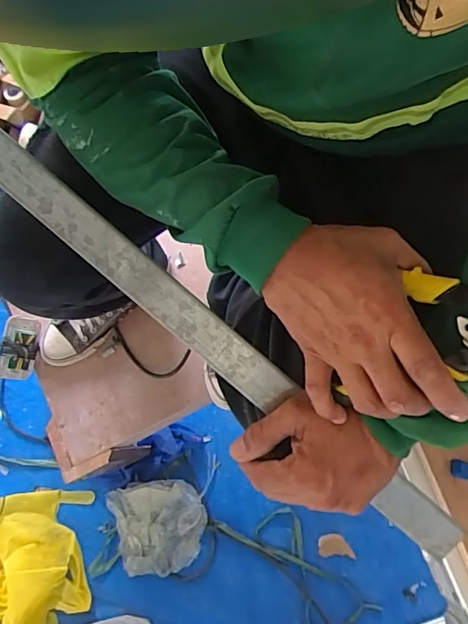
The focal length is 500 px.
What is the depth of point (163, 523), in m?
1.33
